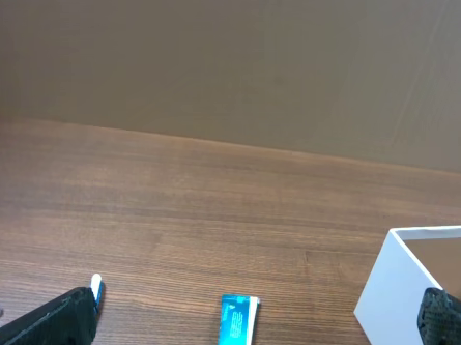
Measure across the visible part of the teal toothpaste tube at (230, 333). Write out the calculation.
Real span ≈ 2.5 cm
Opposite edges: (219, 332), (251, 335)
Apparent span = √((251 − 219)² + (335 − 332)²) = 32 px
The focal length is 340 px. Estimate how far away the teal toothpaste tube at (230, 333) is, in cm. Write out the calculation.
Distance from the camera = focal length × real span ÷ apparent span = 340 × 2.5 ÷ 32 = 26.6 cm
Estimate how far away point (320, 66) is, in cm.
54.6
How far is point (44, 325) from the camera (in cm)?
7.3
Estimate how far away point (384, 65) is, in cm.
54.5
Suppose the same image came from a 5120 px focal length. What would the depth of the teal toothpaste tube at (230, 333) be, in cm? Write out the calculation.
Distance from the camera = focal length × real span ÷ apparent span = 5120 × 2.5 ÷ 32 = 400.0 cm
